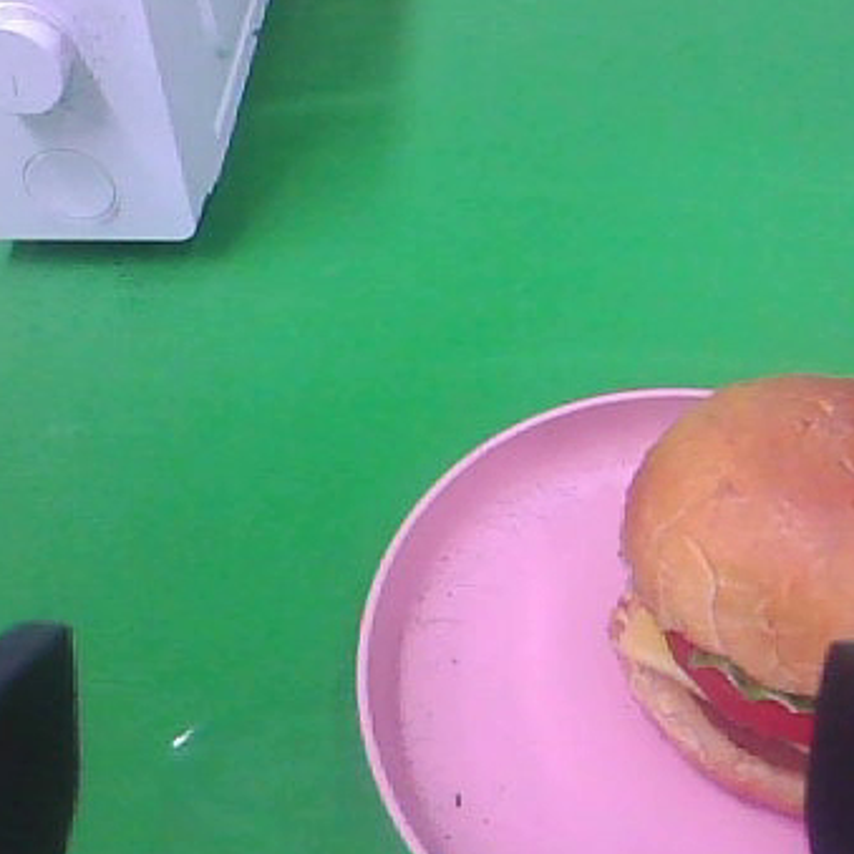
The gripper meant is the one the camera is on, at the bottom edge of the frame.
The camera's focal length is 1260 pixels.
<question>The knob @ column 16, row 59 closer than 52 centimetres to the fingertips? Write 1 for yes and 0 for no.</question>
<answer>1</answer>
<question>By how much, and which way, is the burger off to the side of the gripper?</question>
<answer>right: 8.8 centimetres</answer>
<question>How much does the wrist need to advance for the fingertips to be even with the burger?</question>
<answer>18.8 centimetres</answer>
